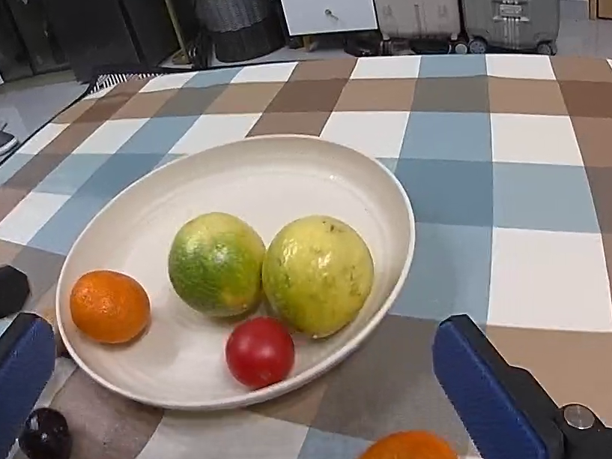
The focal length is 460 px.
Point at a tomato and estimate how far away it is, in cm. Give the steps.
Pixel: (258, 345)
Endpoints: (227, 364), (292, 340)
Apparent size = √((292 - 227)² + (364 - 340)²) = 69 px
Real size ≈ 3.0 cm
Distance = focal length · real size / apparent size = 460 · 3.0 / 69 = 20.0 cm
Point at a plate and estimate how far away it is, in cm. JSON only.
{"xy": [270, 182], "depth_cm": 32.0}
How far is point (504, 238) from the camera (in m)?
0.234
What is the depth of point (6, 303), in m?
0.134
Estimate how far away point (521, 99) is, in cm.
33.9
